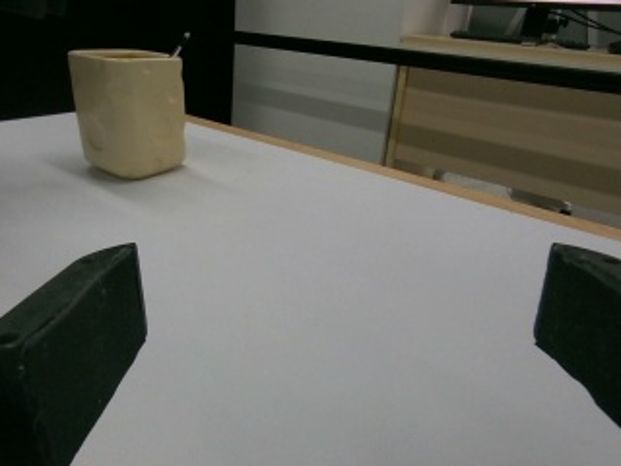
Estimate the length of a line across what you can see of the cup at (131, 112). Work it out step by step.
True span: about 9.5 cm
Edge pixels: (79, 116), (184, 110)
Span in the image = sqrt((184 - 79)^2 + (116 - 110)^2) = 105 px
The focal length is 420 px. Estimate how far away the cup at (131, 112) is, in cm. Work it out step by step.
Depth = focal length * true span / span in the image = 420 * 9.5 / 105 = 38.0 cm
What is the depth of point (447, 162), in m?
1.51
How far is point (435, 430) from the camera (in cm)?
17.9
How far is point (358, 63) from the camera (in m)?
1.52
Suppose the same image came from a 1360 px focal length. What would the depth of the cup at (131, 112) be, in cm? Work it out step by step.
Depth = focal length * true span / span in the image = 1360 * 9.5 / 105 = 123.0 cm
